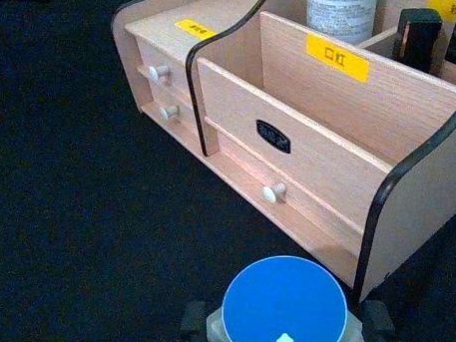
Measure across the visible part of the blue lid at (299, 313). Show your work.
Physical span: about 5.2 cm
Edges: (223, 313), (346, 313)
Span in pixels = 346 - 223 = 123 px
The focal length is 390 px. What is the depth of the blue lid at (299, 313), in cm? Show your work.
Distance from the camera = focal length * physical span / span in pixels = 390 * 5.2 / 123 = 16.5 cm
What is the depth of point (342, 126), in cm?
26.7
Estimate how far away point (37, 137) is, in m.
0.362
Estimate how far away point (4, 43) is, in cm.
51.7
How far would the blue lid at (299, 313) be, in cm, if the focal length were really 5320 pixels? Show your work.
Distance from the camera = focal length * physical span / span in pixels = 5320 * 5.2 / 123 = 224.9 cm
